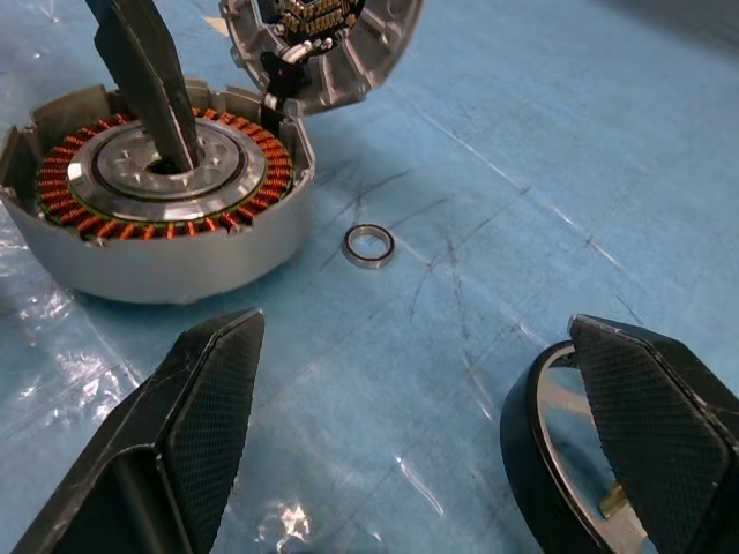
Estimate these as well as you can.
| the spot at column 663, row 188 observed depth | 22.6 cm |
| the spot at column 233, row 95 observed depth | 17.0 cm |
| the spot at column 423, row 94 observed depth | 24.5 cm |
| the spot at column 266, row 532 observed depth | 11.3 cm |
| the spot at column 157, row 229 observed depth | 13.0 cm |
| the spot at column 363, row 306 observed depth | 15.8 cm |
